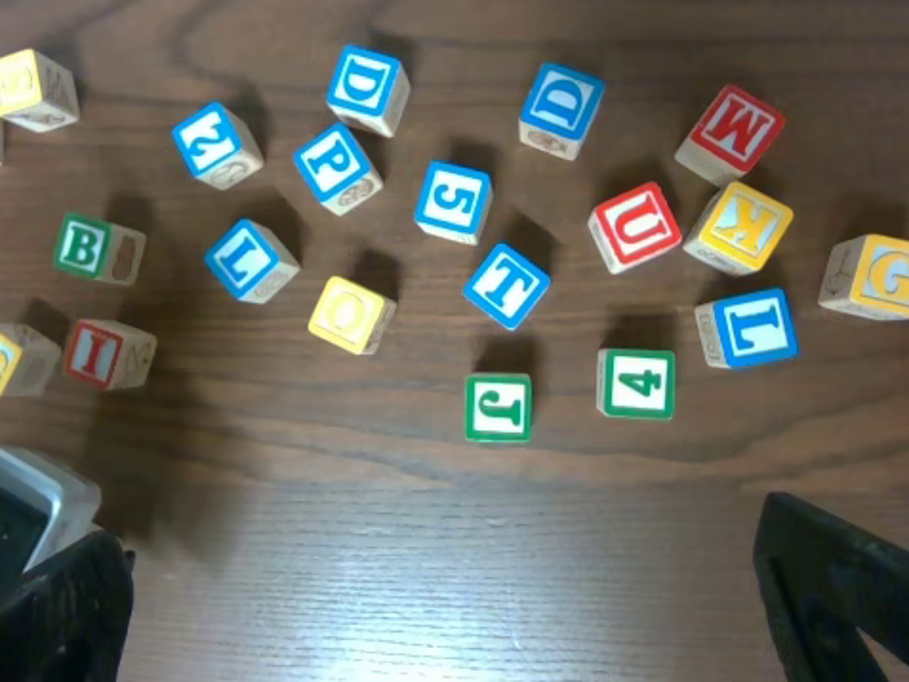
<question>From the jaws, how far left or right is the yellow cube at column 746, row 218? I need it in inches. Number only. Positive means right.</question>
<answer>5.6</answer>
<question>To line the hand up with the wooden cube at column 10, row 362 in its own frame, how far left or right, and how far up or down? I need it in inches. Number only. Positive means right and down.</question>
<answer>[-8.7, 3.0]</answer>
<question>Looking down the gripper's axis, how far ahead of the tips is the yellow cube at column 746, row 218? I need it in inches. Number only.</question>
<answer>7.8</answer>
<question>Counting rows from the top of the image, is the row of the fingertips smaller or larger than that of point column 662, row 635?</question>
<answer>smaller</answer>
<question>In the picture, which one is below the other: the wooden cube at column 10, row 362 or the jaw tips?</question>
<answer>the jaw tips</answer>
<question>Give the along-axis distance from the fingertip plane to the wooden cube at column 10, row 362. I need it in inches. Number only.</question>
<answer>8.6</answer>
